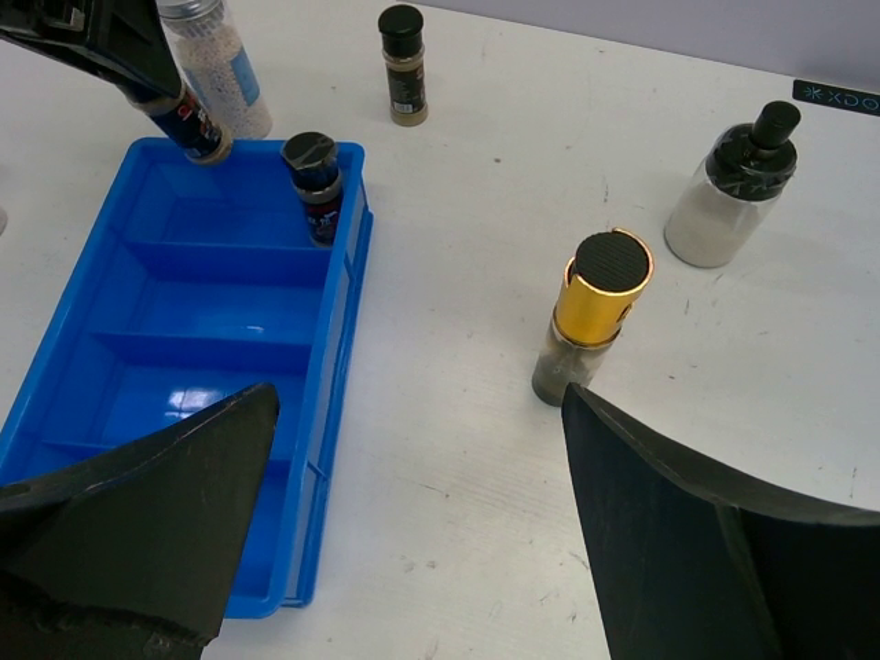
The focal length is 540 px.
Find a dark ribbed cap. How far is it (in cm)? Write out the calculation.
Location: (399, 37)
Opposite edges: (380, 30), (421, 30)
Size in pixels = 421 - 380 = 41 px
Actual size: about 3.7 cm
Depth = focal length * actual size / size in pixels = 540 * 3.7 / 41 = 48.7 cm
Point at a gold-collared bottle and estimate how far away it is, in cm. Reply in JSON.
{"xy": [609, 271], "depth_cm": 27.4}
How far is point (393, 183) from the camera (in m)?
0.528
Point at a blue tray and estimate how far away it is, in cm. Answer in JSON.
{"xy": [202, 294], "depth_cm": 47.0}
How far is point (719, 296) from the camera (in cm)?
46.1
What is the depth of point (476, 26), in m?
0.634
